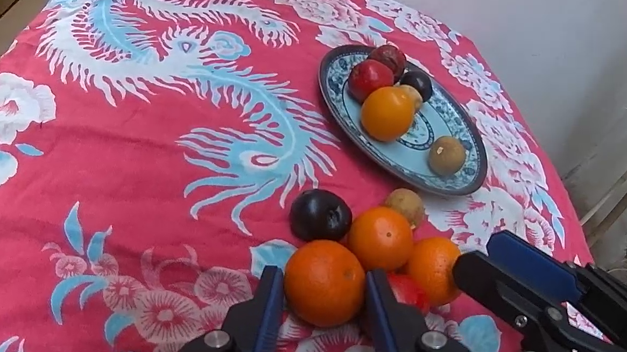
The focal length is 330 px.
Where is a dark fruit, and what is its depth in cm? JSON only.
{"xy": [321, 214], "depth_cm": 13.9}
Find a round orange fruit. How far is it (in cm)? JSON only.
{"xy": [435, 255], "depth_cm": 14.3}
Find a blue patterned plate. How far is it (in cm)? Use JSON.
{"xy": [441, 116], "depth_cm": 26.6}
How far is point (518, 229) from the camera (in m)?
0.235
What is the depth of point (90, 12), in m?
0.174
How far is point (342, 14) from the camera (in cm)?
31.8
